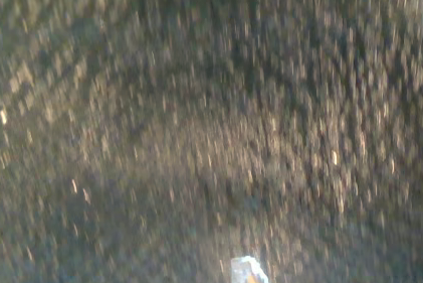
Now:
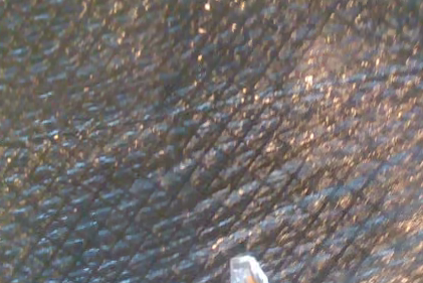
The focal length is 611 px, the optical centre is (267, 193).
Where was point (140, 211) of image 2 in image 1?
out of view
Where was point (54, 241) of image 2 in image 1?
out of view
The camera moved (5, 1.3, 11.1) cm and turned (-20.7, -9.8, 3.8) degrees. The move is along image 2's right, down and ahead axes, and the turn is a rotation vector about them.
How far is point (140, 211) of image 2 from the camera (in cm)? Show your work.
Same point in image 1: out of view, so can't triangulate
Depth by eye: about 26.1 cm
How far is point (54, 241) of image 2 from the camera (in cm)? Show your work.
Same point in image 1: out of view, so can't triangulate
Depth by eye: about 26.5 cm
